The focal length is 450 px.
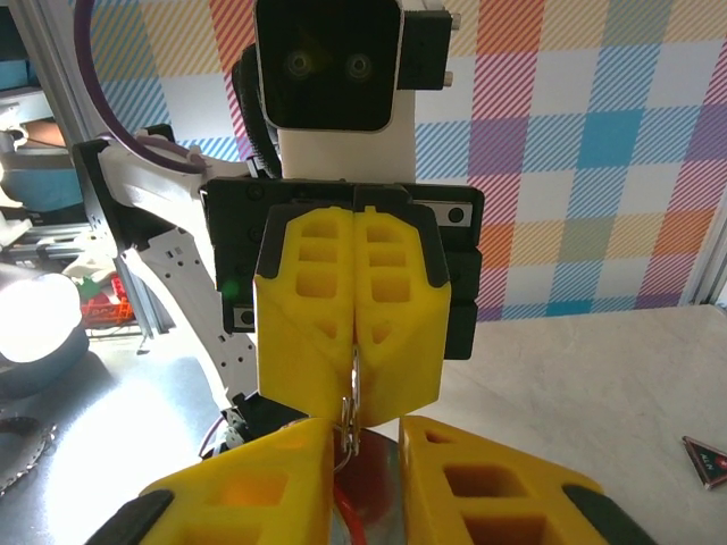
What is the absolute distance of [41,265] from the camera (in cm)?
110.3

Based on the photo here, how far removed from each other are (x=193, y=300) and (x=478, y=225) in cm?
36.3

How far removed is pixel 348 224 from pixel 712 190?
2.829ft

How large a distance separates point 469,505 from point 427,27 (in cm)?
12.9

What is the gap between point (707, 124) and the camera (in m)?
0.679

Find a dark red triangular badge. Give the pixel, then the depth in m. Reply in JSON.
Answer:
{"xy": [707, 460], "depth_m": 0.532}

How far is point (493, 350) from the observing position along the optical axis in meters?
0.727

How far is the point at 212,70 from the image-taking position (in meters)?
0.606

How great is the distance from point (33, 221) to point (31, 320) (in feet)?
2.463

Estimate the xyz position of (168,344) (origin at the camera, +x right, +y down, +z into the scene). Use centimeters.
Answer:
(-33.4, 12.4, 78.5)

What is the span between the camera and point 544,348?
72.5 cm

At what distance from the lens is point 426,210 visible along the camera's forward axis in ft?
0.459

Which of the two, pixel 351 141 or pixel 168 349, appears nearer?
pixel 351 141

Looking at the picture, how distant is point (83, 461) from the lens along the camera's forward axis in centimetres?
58.9

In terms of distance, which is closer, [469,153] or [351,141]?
[351,141]

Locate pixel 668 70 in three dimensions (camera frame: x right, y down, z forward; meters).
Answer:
(0.444, -0.291, 0.633)

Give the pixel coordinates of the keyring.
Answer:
[356, 392]

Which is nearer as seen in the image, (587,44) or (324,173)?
(324,173)

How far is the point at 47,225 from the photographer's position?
120.4 centimetres
